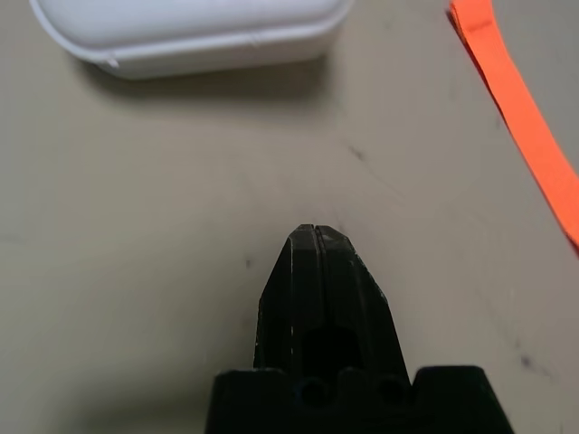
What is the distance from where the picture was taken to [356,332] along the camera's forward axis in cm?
7.7

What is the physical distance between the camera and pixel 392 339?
0.08 meters

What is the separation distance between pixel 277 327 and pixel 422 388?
1.28 inches

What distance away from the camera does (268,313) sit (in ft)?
0.28

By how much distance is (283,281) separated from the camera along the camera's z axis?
0.09m

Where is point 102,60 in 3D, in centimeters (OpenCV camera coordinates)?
(-5.8, -4.9, 11.1)

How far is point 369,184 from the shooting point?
0.14m

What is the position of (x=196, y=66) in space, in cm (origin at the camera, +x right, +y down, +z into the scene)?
(-3.1, -5.2, 12.4)

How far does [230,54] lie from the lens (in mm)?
121

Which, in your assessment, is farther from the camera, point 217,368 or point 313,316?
point 217,368

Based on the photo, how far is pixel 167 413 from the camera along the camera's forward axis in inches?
4.10

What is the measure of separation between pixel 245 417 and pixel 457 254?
0.399ft

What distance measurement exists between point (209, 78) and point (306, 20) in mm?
40

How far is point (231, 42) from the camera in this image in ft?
0.38

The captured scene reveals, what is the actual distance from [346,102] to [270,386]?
4.70 inches

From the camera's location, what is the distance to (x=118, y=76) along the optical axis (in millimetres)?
119

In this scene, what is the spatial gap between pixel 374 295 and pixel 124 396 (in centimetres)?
7.7

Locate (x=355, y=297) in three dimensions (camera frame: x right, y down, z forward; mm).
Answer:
(17, 20, 85)

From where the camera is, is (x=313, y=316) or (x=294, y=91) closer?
(x=313, y=316)

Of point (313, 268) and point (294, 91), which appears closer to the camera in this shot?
point (313, 268)
